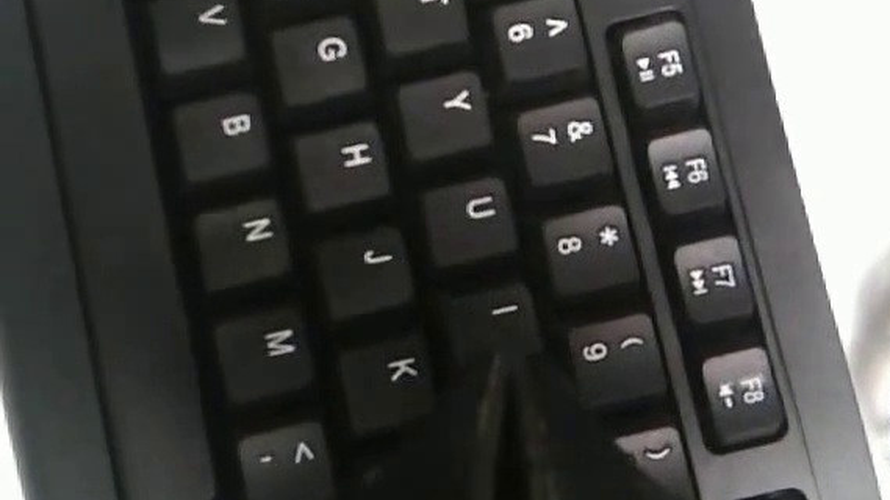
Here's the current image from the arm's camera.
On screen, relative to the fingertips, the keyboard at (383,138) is higher.
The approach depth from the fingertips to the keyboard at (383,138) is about 3.0 cm.
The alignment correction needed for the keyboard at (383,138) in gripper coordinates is 2.1 cm to the left and 4.3 cm up.
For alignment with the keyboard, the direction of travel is left.
